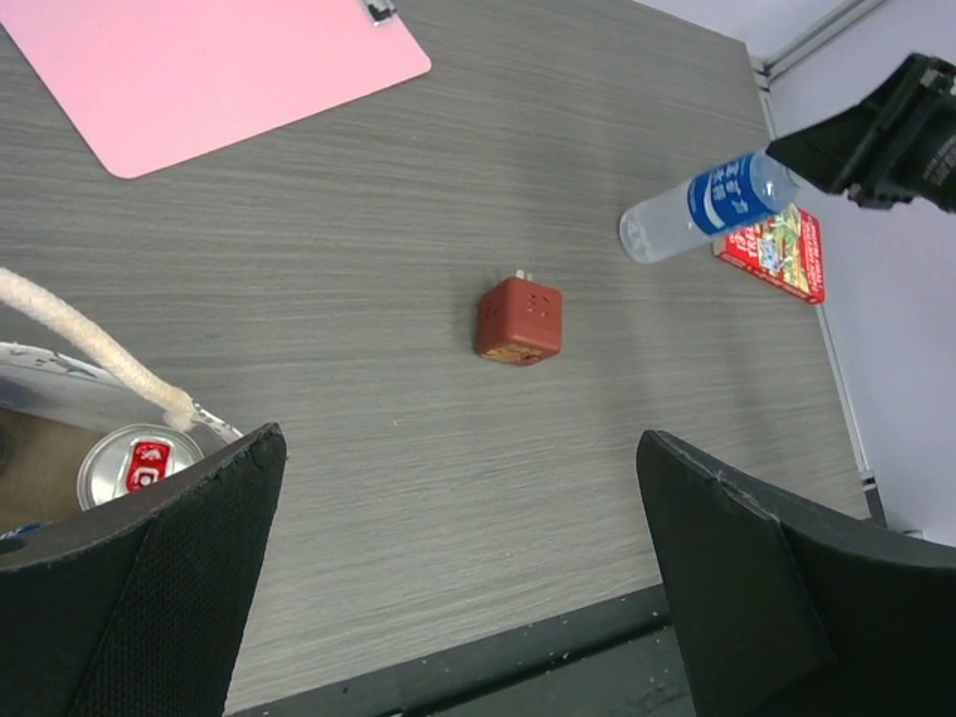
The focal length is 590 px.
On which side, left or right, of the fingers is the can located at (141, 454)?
Left.
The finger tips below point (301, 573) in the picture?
No.
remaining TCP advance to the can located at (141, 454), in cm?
5.5 cm.
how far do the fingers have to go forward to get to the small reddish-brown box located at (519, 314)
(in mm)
253 mm.
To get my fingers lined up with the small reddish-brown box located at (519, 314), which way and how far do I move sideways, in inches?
Right 1.5 in.
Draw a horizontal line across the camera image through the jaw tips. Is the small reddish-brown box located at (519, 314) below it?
No.
